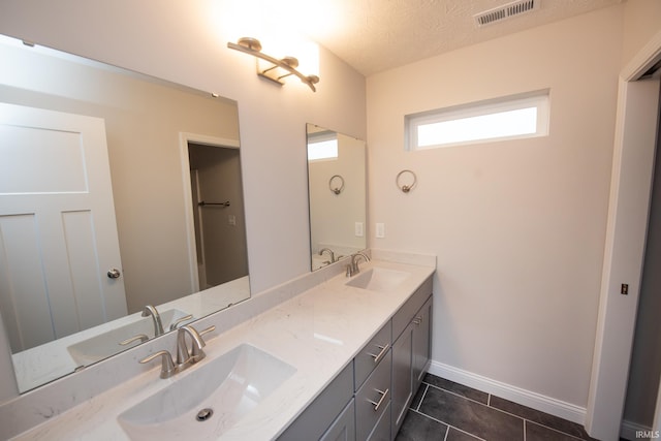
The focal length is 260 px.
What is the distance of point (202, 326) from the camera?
3.68ft

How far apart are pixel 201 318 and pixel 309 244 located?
2.56 ft

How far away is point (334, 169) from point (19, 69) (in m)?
1.52

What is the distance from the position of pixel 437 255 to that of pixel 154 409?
188cm

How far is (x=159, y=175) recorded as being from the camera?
3.43ft

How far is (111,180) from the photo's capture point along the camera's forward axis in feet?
3.02

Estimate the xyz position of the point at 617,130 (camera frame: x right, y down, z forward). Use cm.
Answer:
(155, -49, 143)

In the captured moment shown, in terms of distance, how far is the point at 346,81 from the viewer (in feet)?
6.60

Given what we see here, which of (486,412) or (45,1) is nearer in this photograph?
(45,1)

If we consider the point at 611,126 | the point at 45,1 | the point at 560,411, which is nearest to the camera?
the point at 45,1

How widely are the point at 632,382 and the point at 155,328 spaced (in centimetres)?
254

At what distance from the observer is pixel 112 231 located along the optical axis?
0.93m

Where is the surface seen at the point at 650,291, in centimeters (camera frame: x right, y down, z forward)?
(176, 39, 145)

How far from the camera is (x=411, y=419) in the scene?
1.75 meters

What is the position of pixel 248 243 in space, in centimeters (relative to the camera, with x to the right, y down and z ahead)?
(-42, 12, 134)

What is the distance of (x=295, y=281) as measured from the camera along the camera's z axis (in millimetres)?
1615

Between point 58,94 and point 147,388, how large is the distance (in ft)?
3.14

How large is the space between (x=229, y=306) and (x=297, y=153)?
0.93m

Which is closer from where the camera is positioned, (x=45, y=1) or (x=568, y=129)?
(x=45, y=1)

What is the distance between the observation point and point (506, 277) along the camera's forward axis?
71.9 inches

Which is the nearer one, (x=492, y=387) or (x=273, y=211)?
(x=273, y=211)

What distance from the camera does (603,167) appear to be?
1.51m

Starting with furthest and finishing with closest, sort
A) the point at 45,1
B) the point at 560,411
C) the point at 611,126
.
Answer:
the point at 560,411 → the point at 611,126 → the point at 45,1
